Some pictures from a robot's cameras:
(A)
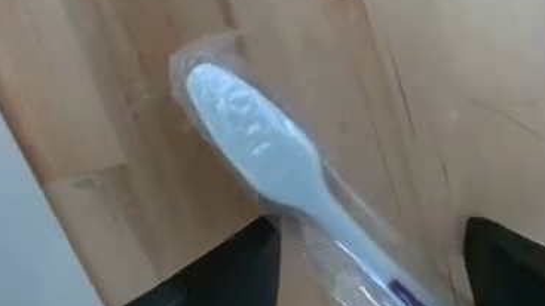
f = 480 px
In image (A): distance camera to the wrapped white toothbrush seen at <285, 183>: 0.105 m
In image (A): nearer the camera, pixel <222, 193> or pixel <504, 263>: Pixel <504, 263>
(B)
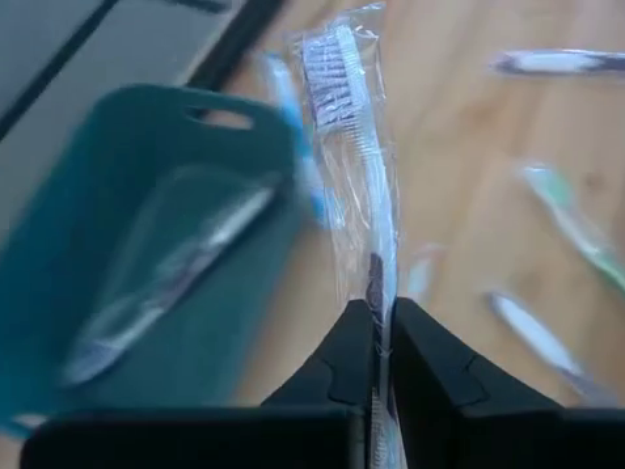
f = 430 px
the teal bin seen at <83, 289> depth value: 0.293 m
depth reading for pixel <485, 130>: 0.311 m
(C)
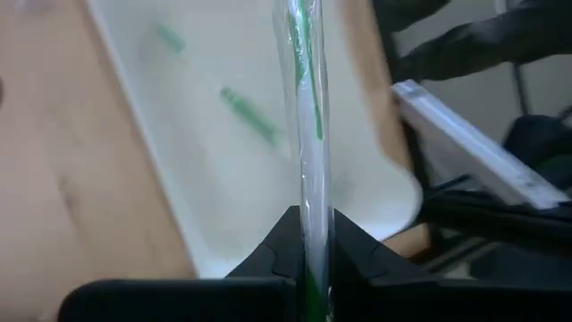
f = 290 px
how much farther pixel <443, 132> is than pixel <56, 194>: 0.043 m
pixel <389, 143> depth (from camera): 0.273 m
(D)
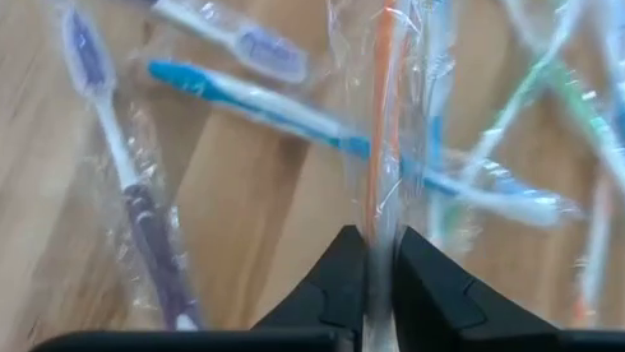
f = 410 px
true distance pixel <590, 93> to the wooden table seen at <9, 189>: 0.279 m
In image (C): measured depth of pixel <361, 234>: 0.080 m
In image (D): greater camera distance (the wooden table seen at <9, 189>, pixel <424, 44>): Pixel <424, 44>
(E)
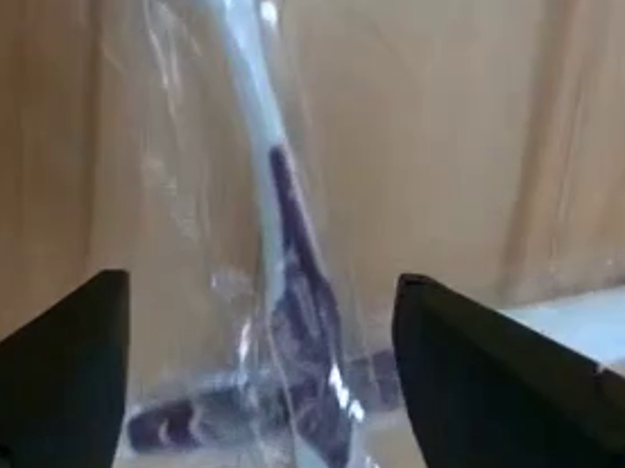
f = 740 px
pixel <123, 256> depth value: 0.121 m
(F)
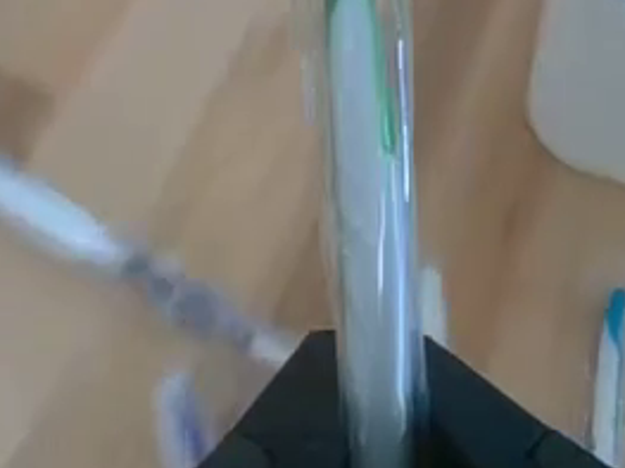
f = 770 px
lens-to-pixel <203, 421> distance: 0.244 m
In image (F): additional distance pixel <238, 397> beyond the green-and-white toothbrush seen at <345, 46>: 0.153 m
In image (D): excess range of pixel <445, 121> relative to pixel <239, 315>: 0.037 m
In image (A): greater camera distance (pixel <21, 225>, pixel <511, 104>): Pixel <21, 225>
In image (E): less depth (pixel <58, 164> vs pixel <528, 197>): Pixel <58, 164>
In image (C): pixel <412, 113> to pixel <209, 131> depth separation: 0.042 m
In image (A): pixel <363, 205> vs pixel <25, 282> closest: Pixel <363, 205>
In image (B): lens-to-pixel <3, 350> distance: 0.249 m
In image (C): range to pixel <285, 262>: 0.064 m
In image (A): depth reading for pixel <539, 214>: 0.098 m
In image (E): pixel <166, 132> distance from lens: 0.117 m
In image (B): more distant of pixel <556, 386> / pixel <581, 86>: Pixel <581, 86>
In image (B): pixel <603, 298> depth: 0.247 m
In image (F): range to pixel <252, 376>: 0.252 m
